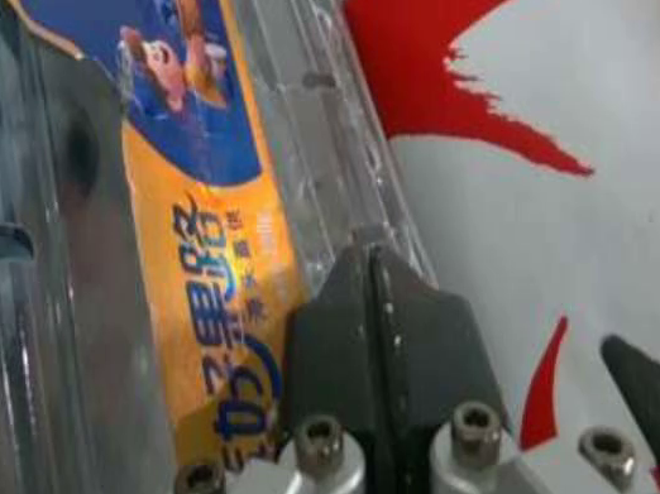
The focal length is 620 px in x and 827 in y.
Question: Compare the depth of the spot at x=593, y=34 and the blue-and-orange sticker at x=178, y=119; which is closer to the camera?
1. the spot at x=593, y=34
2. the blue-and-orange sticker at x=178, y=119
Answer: 2

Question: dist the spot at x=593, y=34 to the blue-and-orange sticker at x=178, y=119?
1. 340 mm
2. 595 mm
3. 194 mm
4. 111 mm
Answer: 3

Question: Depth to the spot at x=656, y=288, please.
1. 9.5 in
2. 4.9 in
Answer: 1

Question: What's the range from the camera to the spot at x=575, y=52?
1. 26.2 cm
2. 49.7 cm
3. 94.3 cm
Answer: 1

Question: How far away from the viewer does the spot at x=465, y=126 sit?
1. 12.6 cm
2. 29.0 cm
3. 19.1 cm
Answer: 2

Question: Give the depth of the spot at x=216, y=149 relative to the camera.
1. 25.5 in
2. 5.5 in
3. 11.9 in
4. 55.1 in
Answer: 2

